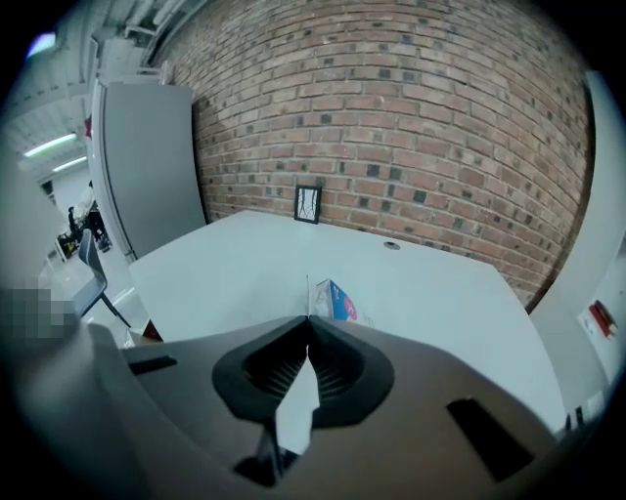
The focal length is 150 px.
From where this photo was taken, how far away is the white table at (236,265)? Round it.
approximately 38 centimetres
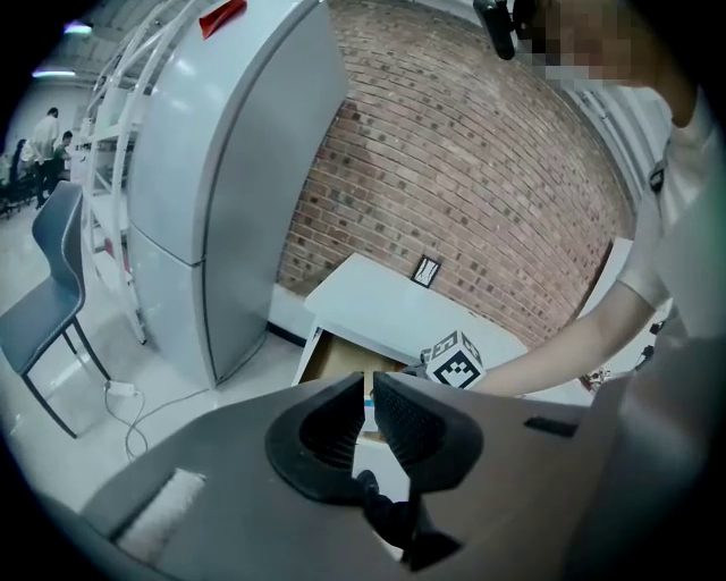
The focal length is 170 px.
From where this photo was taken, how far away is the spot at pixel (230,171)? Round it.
approximately 32 centimetres
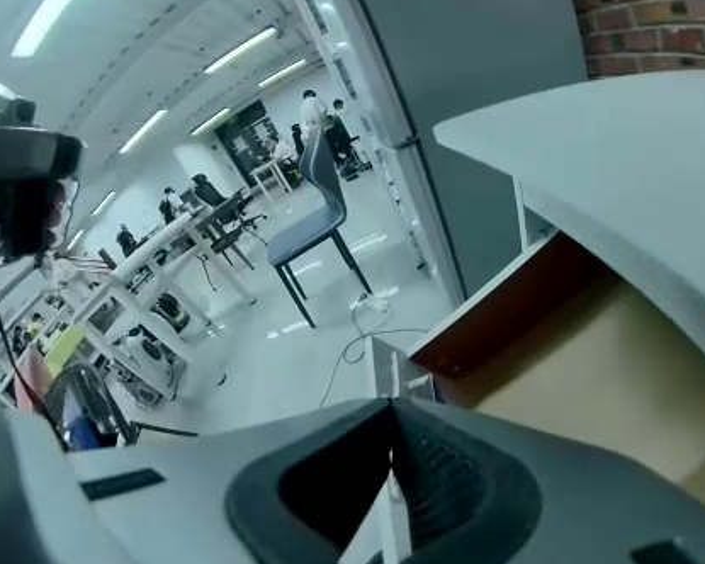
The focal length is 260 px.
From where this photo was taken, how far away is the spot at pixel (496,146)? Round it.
approximately 13 centimetres
